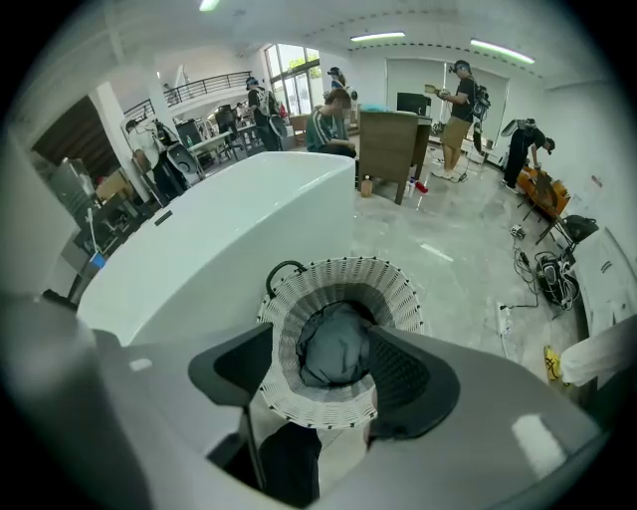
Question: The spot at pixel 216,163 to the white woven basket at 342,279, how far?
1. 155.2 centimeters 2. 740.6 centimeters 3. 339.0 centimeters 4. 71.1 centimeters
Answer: 3.

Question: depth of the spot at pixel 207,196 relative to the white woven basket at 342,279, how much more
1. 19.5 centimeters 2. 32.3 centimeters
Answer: 1.

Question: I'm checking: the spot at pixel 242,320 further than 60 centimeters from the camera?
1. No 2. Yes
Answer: 1.

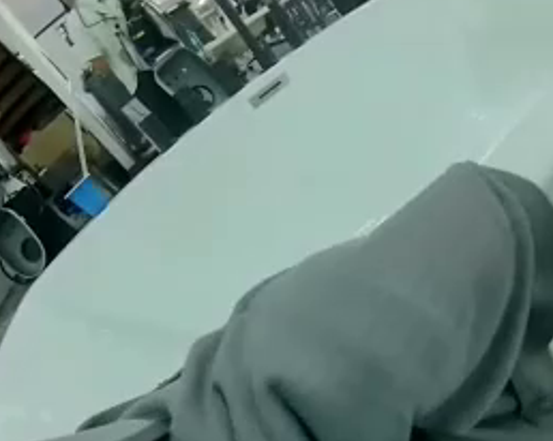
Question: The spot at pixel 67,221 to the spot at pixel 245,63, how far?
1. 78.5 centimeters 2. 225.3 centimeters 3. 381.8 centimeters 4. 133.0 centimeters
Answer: 2.

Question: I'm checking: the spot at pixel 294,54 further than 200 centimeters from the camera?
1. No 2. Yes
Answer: 1.

